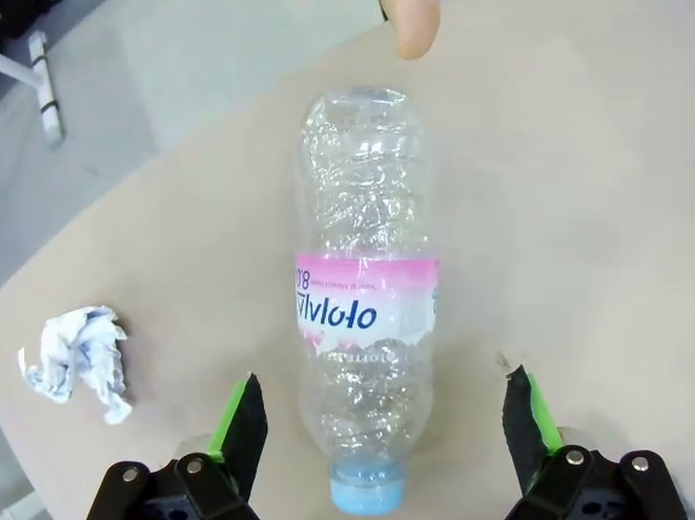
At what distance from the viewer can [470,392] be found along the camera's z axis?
191mm

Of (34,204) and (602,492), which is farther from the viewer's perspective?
(34,204)

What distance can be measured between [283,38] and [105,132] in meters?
0.609

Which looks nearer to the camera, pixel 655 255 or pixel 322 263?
pixel 322 263

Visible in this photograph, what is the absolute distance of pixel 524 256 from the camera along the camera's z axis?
7.38 inches

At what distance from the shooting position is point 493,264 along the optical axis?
189 mm

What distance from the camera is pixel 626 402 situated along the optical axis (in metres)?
0.182

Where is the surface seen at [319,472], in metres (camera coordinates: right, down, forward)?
(-0.015, 0.105, 0.200)

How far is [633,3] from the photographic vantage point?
6.95 inches

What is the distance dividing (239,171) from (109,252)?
8.4 centimetres

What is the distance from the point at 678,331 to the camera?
7.03 inches

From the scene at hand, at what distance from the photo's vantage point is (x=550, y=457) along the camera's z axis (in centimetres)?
9.4

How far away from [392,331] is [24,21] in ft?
6.214

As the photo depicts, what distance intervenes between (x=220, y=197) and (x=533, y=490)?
17.7 centimetres

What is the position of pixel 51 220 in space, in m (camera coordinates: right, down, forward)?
(-0.960, -0.133, 1.196)

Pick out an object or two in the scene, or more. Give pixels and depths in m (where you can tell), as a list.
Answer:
- small clear bottle (366,302)
- crumpled paper ball (75,362): 0.186 m

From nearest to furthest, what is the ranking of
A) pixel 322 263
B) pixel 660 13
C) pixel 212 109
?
pixel 322 263 → pixel 660 13 → pixel 212 109

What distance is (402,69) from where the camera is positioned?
0.629ft
